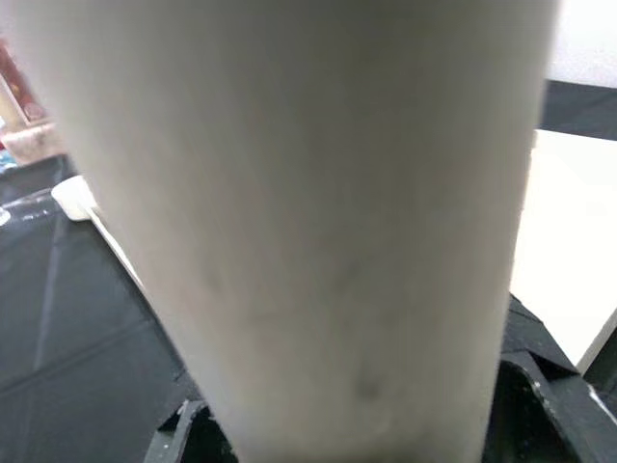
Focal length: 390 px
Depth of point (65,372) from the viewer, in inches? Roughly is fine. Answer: 11 inches.
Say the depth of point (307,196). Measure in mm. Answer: 45 millimetres.
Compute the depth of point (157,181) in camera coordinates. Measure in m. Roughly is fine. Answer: 0.04 metres.
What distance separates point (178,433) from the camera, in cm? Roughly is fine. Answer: 6 centimetres.
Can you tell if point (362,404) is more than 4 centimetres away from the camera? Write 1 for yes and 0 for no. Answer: 1
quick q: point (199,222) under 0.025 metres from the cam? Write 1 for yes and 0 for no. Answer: 0
